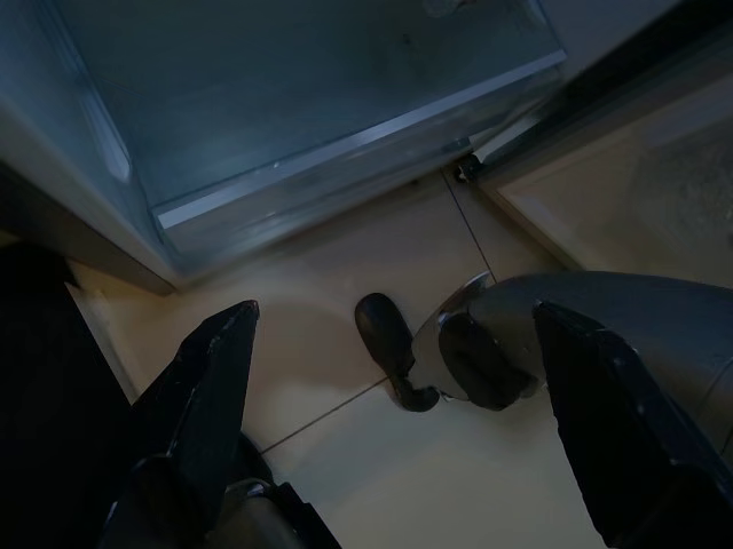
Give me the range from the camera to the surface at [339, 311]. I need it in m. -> 0.669 metres
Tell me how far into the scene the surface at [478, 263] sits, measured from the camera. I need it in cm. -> 73.9 centimetres
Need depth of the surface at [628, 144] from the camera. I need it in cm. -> 47.5 centimetres
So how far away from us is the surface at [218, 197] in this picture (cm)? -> 37.8 centimetres
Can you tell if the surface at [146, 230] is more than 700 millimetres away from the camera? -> no
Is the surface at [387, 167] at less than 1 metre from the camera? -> yes
